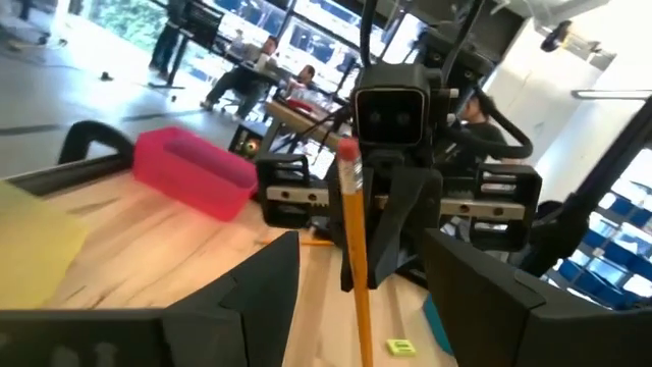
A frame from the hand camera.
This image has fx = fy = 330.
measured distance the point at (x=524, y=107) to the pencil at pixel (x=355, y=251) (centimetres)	444
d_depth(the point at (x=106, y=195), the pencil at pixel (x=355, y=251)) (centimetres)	30
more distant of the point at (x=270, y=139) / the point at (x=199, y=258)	point at (x=270, y=139)
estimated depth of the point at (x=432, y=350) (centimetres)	48
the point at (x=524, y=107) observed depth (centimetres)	383
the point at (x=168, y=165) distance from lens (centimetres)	49
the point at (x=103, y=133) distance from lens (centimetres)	49
